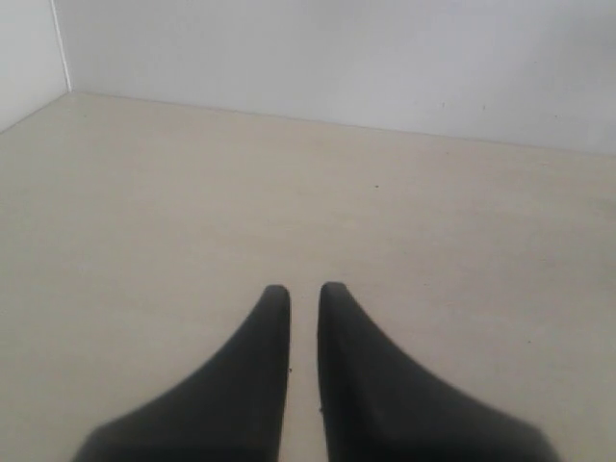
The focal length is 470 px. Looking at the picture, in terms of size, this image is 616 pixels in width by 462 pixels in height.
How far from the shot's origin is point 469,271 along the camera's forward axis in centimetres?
40.9

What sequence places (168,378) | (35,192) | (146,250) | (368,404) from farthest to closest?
(35,192), (146,250), (168,378), (368,404)

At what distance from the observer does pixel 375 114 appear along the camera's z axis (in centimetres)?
63.5

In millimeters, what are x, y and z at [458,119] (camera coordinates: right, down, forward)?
(201, -119, 628)

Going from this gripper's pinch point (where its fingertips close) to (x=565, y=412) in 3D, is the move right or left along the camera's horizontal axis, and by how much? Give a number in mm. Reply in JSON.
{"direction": "right", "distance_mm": 161}

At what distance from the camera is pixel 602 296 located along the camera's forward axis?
39.7cm

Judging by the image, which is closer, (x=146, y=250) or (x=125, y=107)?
(x=146, y=250)

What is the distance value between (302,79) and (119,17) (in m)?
0.242

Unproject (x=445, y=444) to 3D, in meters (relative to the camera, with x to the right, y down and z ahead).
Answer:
(0.015, 0.025, 0.051)

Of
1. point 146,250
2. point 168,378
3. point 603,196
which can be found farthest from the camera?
point 603,196

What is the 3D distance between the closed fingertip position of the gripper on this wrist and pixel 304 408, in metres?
0.190

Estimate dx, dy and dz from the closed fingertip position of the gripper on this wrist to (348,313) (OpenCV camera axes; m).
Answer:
(0.007, -0.011, -0.022)

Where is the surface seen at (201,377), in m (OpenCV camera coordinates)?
(-0.016, 0.025, 0.071)

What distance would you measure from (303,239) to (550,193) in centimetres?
30.0

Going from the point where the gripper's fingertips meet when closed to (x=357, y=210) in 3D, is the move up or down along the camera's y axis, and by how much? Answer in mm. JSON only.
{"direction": "up", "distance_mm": 31}

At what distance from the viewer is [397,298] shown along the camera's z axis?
37.3 cm

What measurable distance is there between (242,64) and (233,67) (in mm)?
13

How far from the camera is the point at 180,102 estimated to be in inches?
26.14

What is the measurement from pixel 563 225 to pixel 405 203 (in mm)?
158

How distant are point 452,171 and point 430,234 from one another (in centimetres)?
14.2

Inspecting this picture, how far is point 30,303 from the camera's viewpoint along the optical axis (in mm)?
341

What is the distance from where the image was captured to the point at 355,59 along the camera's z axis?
1.950ft

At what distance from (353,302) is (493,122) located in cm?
58.7

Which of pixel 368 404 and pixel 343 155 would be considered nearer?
pixel 368 404

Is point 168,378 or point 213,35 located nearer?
point 168,378

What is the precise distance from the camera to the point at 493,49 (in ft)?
1.873

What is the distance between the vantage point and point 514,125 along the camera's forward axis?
0.625 metres
